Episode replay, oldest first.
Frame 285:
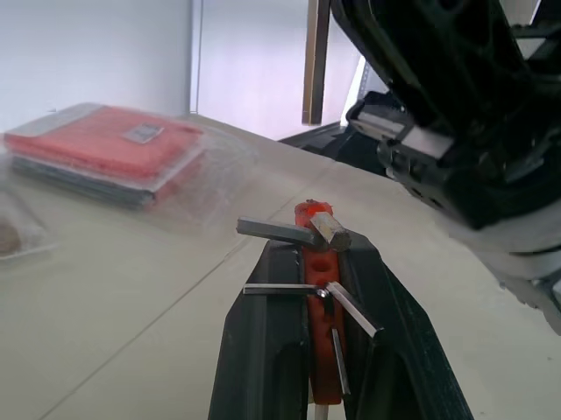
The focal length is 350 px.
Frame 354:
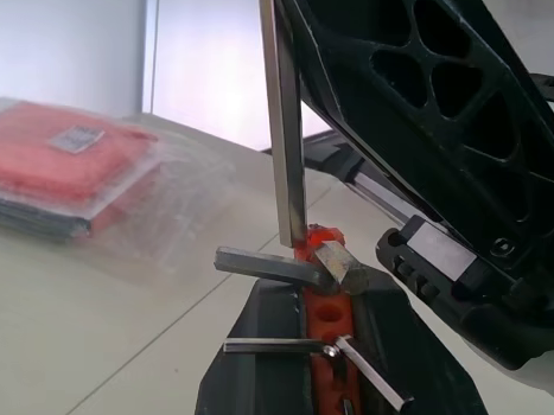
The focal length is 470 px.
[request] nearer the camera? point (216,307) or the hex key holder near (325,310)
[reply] the hex key holder near (325,310)
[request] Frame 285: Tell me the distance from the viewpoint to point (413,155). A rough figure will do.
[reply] 95 mm
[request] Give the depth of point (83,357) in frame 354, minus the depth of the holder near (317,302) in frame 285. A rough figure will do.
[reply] 265 mm
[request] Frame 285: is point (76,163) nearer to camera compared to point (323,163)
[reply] yes
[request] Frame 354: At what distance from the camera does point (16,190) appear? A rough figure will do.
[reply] 454 mm
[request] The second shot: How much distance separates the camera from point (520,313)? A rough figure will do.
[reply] 95 mm
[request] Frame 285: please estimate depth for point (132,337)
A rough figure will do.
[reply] 297 mm
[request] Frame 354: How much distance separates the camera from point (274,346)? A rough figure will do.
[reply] 64 mm
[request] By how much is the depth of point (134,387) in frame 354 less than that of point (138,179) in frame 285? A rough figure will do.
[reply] 141 mm
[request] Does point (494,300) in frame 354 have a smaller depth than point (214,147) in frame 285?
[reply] yes
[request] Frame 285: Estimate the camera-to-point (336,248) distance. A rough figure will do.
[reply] 76 mm
